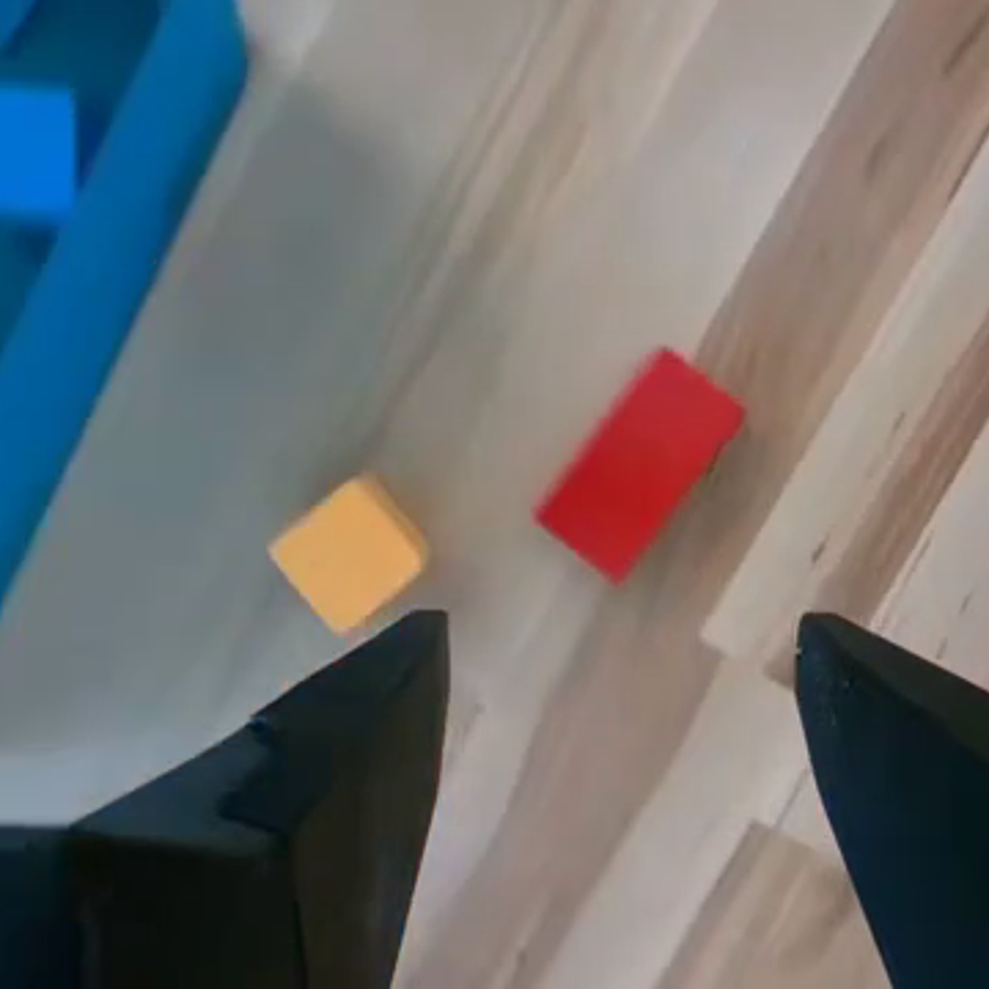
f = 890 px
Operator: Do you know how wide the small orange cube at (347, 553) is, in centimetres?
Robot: 3.2 cm.
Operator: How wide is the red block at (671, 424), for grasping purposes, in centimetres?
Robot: 2.9 cm.
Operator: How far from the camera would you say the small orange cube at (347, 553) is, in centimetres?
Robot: 22.5 cm.
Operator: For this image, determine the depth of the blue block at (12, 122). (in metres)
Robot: 0.210 m.
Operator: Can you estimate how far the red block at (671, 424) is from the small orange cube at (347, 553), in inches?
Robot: 3.7 in.
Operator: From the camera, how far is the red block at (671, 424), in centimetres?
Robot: 24.4 cm.
